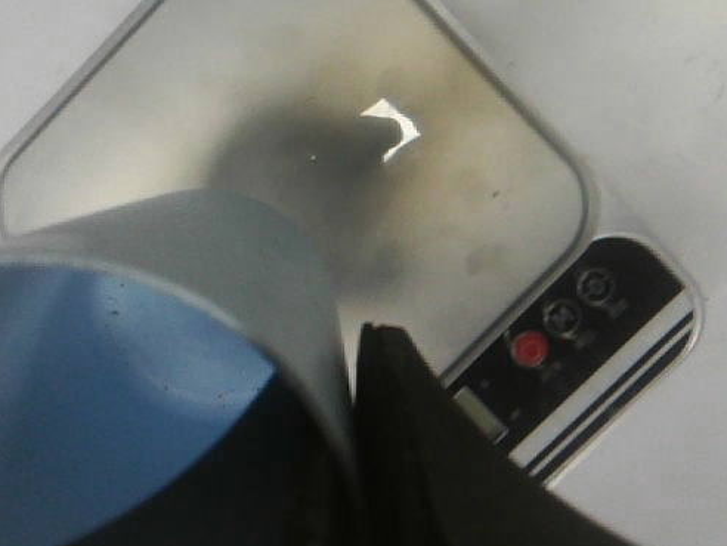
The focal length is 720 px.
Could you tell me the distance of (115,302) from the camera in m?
0.18

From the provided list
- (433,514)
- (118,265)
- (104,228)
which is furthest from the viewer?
(104,228)

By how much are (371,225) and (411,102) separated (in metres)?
0.04

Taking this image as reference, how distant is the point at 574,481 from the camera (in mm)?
267

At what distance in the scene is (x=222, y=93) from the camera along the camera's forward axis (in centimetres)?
20.8

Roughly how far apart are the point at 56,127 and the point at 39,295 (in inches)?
2.93

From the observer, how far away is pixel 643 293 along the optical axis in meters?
0.24

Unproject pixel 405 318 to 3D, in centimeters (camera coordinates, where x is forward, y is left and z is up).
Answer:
(22.1, -1.3, -1.4)

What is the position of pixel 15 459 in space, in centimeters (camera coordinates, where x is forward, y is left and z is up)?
(13.7, 6.4, -3.4)

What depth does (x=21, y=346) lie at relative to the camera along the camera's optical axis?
5.81 inches

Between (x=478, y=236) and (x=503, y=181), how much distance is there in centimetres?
1.8

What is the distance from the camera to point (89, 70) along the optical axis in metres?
0.21

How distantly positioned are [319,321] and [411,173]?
0.09 metres

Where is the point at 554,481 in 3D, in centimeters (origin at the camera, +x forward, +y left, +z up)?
(24.8, -6.3, -6.8)

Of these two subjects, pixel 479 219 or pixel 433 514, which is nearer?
pixel 433 514

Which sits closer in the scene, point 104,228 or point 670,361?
point 104,228

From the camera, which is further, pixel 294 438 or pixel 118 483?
pixel 118 483

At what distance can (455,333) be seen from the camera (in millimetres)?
222

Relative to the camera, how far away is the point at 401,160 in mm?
213

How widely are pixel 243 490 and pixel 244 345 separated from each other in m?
0.11

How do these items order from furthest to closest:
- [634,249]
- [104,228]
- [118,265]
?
[634,249] > [104,228] > [118,265]

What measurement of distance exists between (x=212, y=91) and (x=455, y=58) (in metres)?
0.07

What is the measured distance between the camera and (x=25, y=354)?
0.487ft
